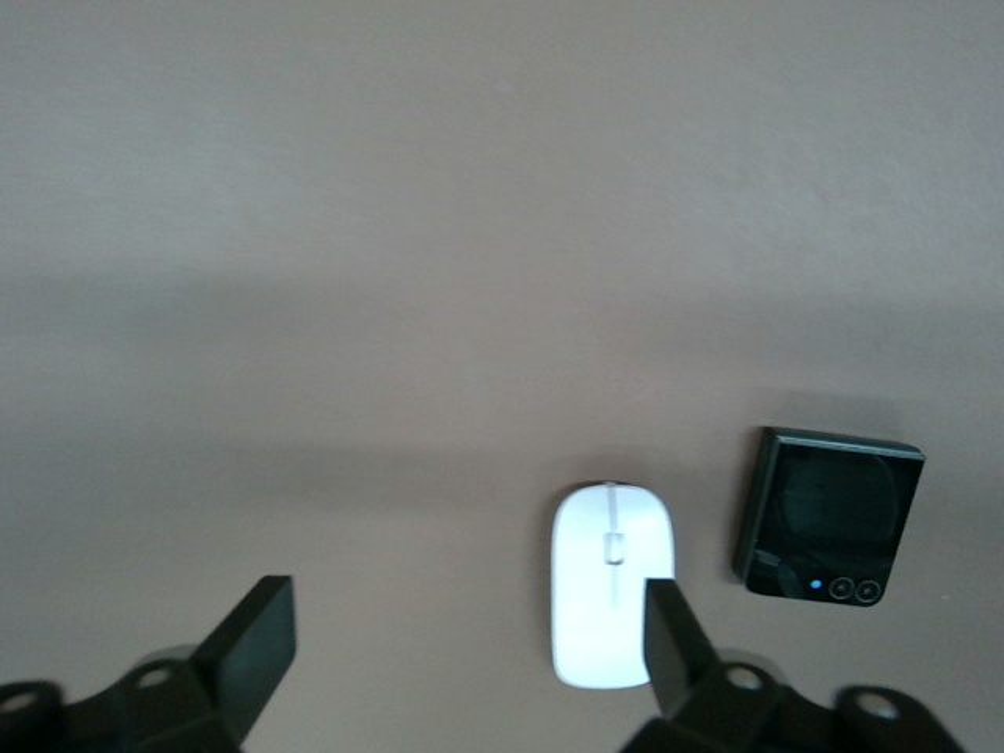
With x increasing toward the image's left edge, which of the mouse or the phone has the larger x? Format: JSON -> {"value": "the mouse"}
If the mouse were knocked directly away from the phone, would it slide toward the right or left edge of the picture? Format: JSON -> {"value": "left"}
